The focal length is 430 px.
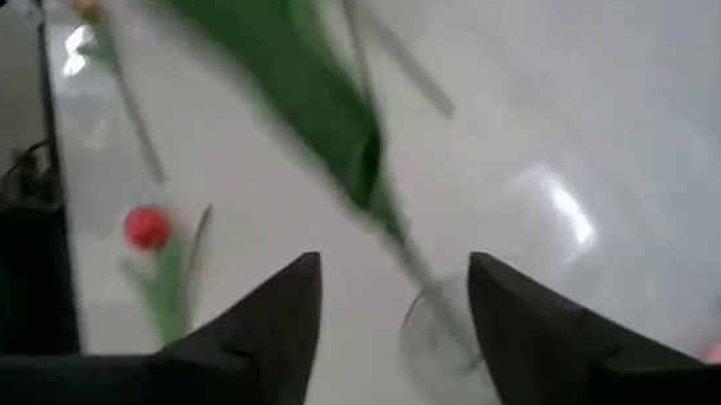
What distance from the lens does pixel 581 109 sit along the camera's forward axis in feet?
0.951

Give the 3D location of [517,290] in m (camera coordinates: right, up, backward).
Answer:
(0.030, -0.017, -0.082)

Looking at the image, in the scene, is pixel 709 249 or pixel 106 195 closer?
pixel 709 249

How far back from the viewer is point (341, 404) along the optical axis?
28.8 centimetres

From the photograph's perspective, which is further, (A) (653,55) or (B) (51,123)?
(B) (51,123)

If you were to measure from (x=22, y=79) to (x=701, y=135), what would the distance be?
730 mm

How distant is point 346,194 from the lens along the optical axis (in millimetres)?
334

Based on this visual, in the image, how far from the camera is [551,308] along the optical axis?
74mm

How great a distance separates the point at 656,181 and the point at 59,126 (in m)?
0.590

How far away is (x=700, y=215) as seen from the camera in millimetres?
248

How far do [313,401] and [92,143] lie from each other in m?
0.372

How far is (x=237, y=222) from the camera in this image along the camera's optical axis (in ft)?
1.189

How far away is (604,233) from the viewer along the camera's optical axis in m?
0.263

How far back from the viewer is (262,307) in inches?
2.89

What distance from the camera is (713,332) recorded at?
0.230 meters

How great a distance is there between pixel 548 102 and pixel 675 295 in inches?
5.70

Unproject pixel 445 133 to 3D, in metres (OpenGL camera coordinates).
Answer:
(0.064, 0.053, -0.320)

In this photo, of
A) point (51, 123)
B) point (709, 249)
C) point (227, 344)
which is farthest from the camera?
point (51, 123)

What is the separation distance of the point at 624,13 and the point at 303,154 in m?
0.261

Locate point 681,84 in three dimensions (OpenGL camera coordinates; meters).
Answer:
(0.208, 0.077, -0.272)

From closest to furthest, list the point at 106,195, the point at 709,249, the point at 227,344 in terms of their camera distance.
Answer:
the point at 227,344, the point at 709,249, the point at 106,195

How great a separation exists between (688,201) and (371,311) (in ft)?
0.688

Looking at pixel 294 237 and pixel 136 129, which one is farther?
pixel 136 129
